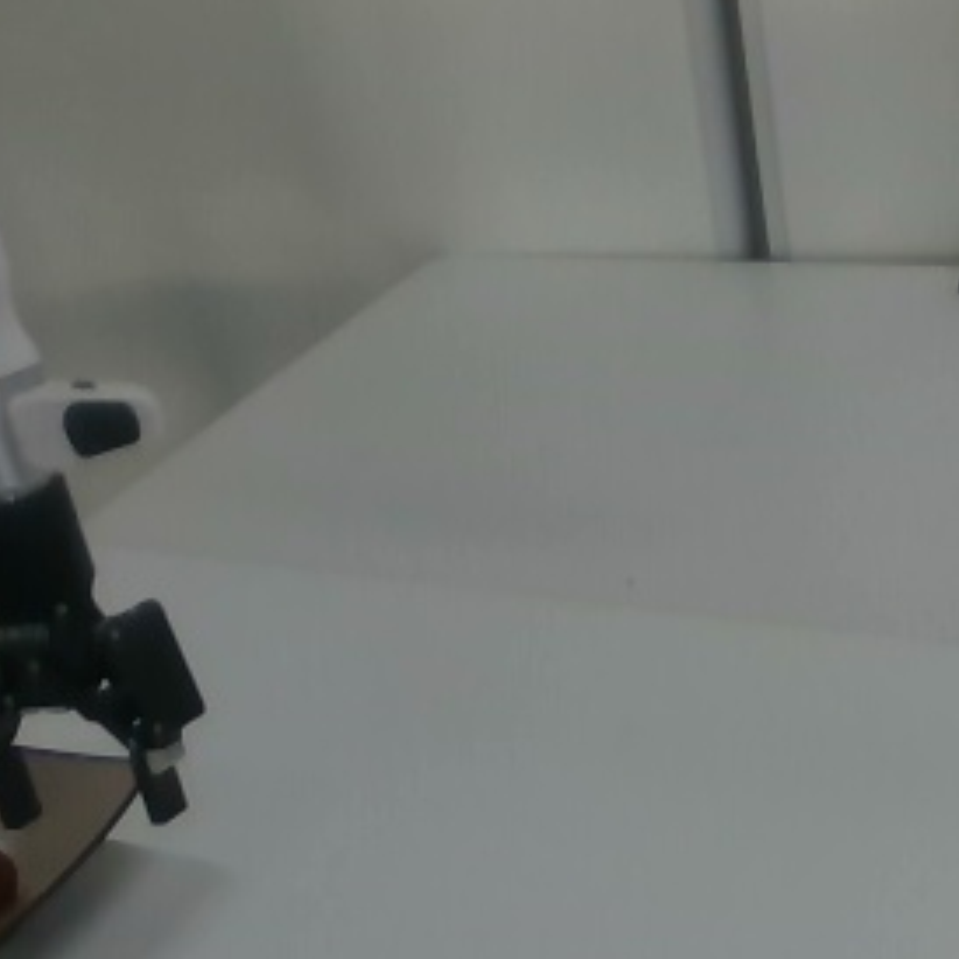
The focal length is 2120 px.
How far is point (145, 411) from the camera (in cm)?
95.0
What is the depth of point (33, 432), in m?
0.931
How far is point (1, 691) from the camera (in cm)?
99.5
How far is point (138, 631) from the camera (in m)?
0.953
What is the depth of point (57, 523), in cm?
95.8
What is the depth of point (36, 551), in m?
0.948
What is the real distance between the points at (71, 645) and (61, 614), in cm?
1.5
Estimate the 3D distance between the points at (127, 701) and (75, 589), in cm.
5.9
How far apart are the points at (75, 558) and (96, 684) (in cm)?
6.1
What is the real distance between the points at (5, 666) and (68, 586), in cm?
5.6
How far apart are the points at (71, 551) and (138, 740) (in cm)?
9.1
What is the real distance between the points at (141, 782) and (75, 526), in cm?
12.1
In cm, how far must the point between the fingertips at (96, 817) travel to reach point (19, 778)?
4.8
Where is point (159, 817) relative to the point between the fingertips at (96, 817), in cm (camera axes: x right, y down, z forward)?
3.7, -0.2, -3.5
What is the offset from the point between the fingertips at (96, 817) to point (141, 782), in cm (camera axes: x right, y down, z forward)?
3.0, -1.8, -4.0
